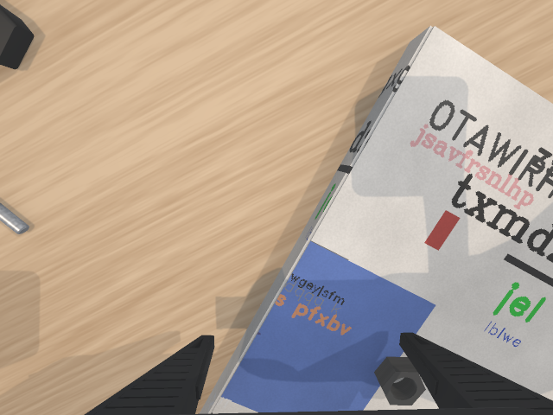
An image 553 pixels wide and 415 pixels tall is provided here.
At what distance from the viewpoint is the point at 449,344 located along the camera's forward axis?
117 mm

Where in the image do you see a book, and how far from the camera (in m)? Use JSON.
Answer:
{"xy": [415, 245], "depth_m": 0.107}

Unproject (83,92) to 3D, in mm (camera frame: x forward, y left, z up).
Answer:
(106, 76, 45)

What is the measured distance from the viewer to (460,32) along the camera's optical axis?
10.6 cm

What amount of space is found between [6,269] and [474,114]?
202mm

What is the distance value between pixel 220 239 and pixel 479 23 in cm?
13.6

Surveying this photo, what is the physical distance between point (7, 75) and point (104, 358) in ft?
0.42

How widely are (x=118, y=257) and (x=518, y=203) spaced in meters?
0.17

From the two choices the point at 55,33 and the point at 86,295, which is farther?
the point at 86,295

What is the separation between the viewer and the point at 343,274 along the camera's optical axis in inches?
4.28

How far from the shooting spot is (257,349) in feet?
0.37

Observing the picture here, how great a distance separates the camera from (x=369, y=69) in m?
0.11

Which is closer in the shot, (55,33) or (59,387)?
(55,33)

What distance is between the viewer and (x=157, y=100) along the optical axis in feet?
0.35

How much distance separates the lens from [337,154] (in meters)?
0.11

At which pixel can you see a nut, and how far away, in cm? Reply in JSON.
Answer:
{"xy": [403, 387], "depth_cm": 11.6}

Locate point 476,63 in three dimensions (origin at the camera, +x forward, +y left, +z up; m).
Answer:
(0.095, -0.070, 0.050)

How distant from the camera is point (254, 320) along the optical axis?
12.3 cm
